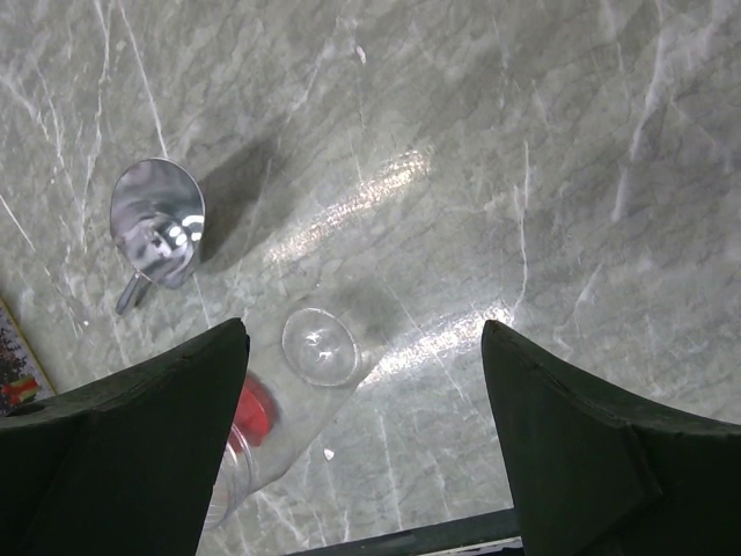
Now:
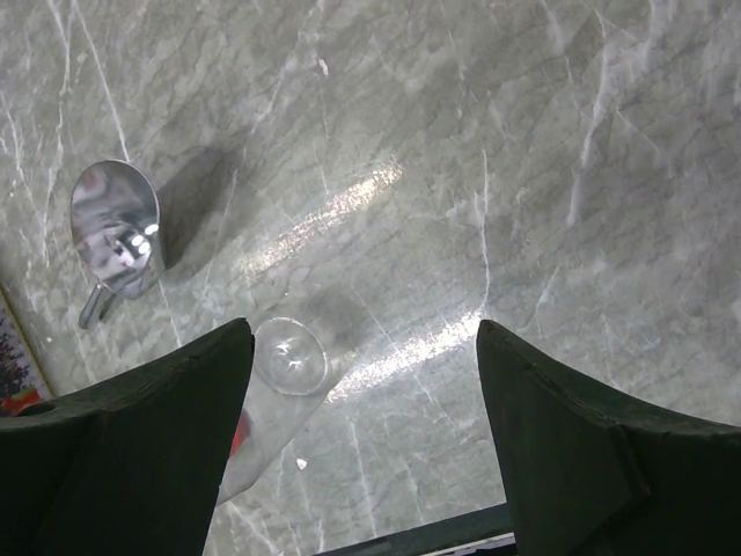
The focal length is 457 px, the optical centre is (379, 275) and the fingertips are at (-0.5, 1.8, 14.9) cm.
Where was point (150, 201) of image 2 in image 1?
[193, 195]
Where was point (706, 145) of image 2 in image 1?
out of view
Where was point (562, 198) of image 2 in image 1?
[607, 193]
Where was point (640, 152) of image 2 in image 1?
[695, 145]
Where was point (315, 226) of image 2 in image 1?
[349, 217]
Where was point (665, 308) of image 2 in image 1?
[714, 311]
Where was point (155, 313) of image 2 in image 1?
[188, 300]
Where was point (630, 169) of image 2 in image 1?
[683, 163]
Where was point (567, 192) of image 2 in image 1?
[613, 187]
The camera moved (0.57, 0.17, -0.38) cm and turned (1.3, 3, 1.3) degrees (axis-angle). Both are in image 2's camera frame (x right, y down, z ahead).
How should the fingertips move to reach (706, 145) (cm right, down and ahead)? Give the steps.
Same point in image 1: out of view, so can't triangulate
Depth ≈ 20.4 cm
Right of the camera ≈ 14.9 cm
Down from the camera ≈ -5.9 cm
Offset = (right, down, depth) - fingertips = (14.9, -5.9, 20.4) - (-0.5, 1.8, 14.9) = (15.4, -7.7, 5.5) cm
Between the fingers? no
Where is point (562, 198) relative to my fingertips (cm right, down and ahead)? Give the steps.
Same point in image 1: (607, 193)
Lens distortion: small, but the point shifts too little to triangulate reliably
Depth ≈ 22.9 cm
Right of the camera = (x - centre x) · depth / focal length = (562 - 379) · 22.9 / 457 = 9.2 cm
Down from the camera = (y - centre y) · depth / focal length = (198 - 275) · 22.9 / 457 = -3.9 cm
Offset = (right, down, depth) - fingertips = (9.2, -3.9, 22.9) - (-0.5, 1.8, 14.9) = (9.7, -5.7, 8.0) cm
Between the fingers? no
